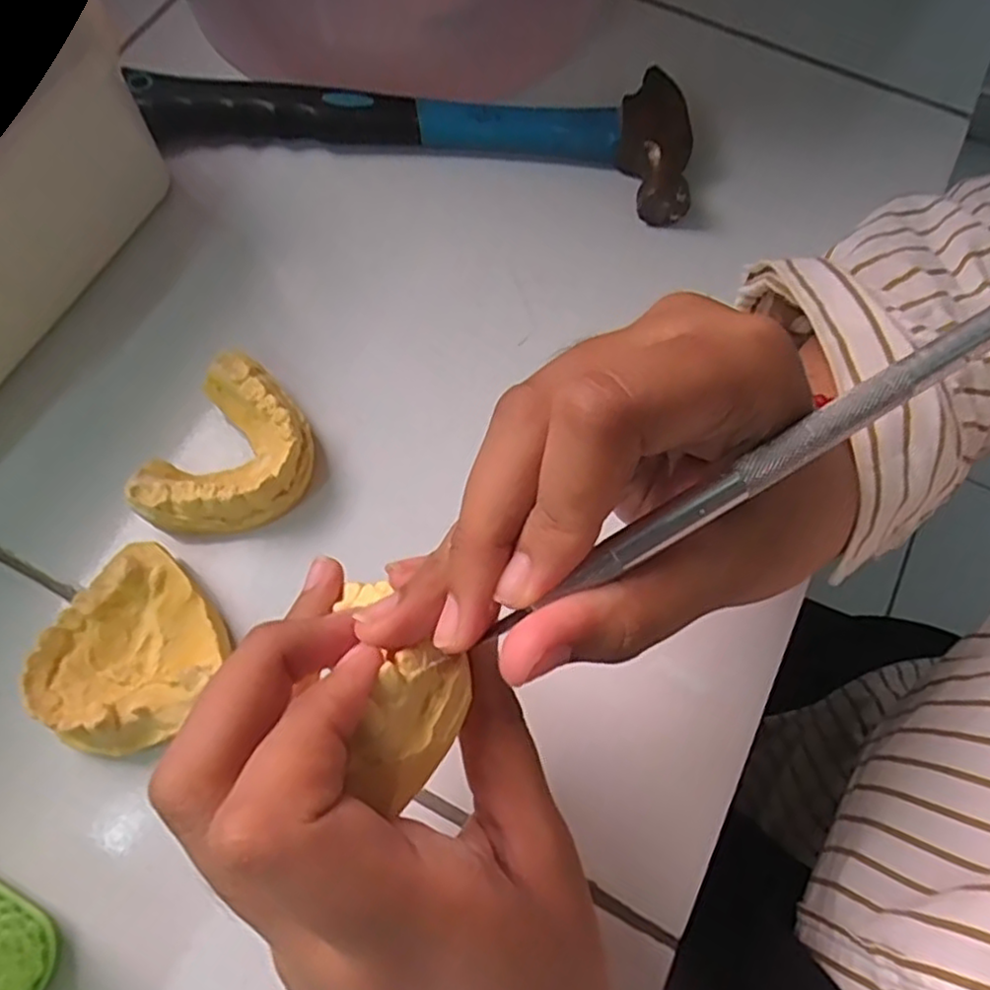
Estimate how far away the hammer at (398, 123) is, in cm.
31.7
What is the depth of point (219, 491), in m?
0.246
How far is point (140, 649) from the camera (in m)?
0.221
